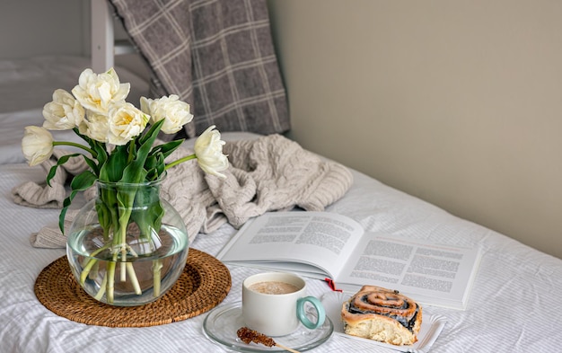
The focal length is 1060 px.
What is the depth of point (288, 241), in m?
1.925
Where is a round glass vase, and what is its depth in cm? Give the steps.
Location: (127, 244)
Edge pixels: (113, 304), (141, 183)
Span in the image = √((141 - 113)² + (304 - 183)²) = 124 px
Physical span ≈ 19.2 cm
Depth = focal length · physical span / span in the image = 1060 · 19.2 / 124 = 164.1 cm
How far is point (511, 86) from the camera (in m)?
2.159
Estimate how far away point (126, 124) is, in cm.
152.7
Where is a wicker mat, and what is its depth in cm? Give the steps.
Location: (162, 311)
Edge pixels: (39, 300), (229, 289)
Span in the image = √((229 - 39)² + (300 - 289)²) = 190 px
Physical span ≈ 30.7 cm
Depth = focal length · physical span / span in the image = 1060 · 30.7 / 190 = 171.3 cm
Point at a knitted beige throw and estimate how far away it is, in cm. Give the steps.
Location: (219, 197)
Edge pixels: (17, 202), (351, 175)
Span in the image = √((351 - 17)² + (202 - 175)²) = 335 px
Physical span ≈ 67.6 cm
Depth = focal length · physical span / span in the image = 1060 · 67.6 / 335 = 213.9 cm
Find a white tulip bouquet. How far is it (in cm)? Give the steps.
Location: (117, 153)
Edge pixels: (88, 68), (154, 295)
Span in the image = √((154 - 88)² + (295 - 68)²) = 236 px
Physical span ≈ 35.3 cm
Depth = focal length · physical span / span in the image = 1060 · 35.3 / 236 = 158.6 cm
